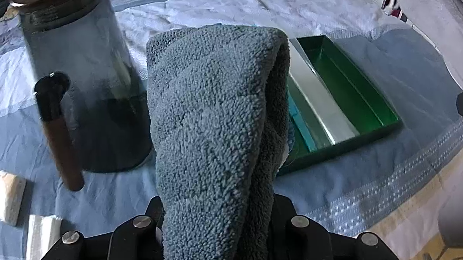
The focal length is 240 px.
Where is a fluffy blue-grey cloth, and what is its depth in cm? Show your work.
Position in the image: (213, 106)
Edge pixels: (157, 192), (273, 190)
Size in the image = √((273 − 157)² + (192 − 190)²) = 116 px
True size ≈ 4.1 cm
Depth = focal length × true size ÷ size in the image = 240 × 4.1 ÷ 116 = 8.5 cm
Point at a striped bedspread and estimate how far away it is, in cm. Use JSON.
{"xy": [353, 17], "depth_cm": 51.3}
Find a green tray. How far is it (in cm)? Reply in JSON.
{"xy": [372, 103], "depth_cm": 32.3}
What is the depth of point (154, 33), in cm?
48.0
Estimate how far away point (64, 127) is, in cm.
16.6
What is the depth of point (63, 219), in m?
0.227
